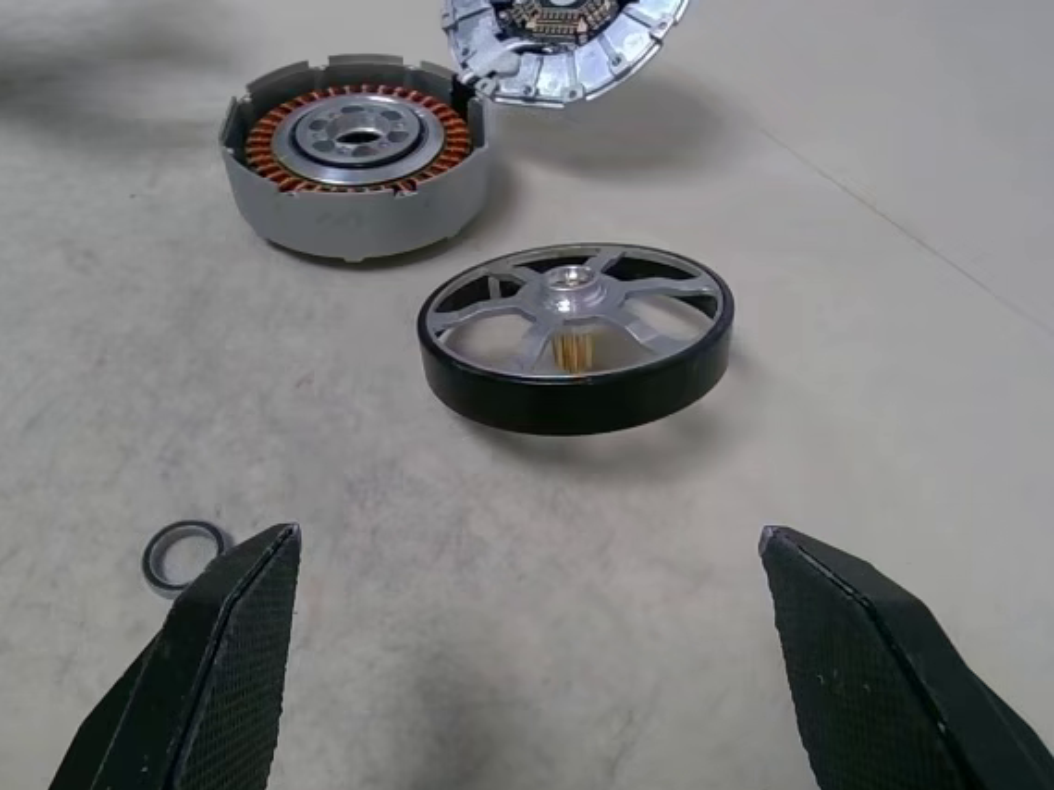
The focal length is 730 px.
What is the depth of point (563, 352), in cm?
18.0
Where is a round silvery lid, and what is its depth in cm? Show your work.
Pixel: (550, 54)
Edges: (453, 53), (655, 53)
Size in the image = 655 − 453 = 202 px
Real size ≈ 6.9 cm
Distance = focal length × real size / size in the image = 730 × 6.9 / 202 = 24.9 cm
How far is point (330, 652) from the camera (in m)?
0.147
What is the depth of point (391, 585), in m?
0.157
